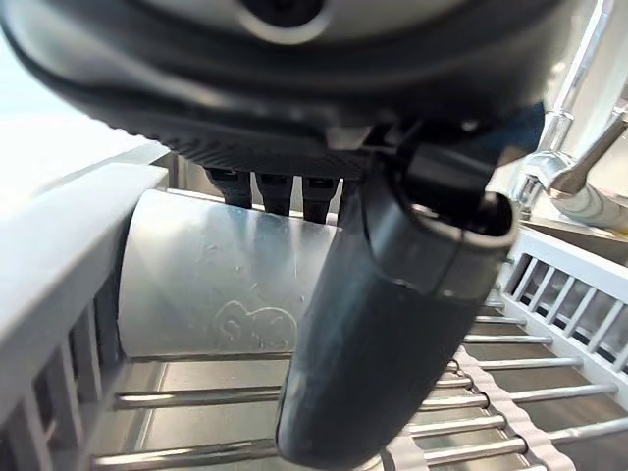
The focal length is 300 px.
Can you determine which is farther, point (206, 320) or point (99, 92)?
point (206, 320)

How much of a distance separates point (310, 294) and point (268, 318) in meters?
0.019

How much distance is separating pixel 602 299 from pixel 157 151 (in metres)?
0.375

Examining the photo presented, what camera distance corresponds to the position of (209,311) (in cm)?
11.4

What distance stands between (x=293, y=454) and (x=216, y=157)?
0.276 feet

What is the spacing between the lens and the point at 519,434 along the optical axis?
6.57 inches

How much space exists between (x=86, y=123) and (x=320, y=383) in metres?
0.438

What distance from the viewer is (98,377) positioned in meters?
0.116

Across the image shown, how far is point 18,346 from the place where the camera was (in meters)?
0.068

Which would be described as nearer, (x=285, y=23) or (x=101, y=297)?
(x=285, y=23)

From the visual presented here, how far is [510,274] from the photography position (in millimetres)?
332

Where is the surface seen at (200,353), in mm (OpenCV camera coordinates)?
(-51, 42, 121)

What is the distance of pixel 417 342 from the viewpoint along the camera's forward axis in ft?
0.206

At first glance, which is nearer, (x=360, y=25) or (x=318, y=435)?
(x=360, y=25)

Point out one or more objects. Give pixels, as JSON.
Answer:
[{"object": "white cup", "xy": [222, 284]}]

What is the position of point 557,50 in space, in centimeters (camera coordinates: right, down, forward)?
(3.6, -3.1, 4.6)

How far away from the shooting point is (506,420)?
17.5 centimetres

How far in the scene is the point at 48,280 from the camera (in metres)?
0.074
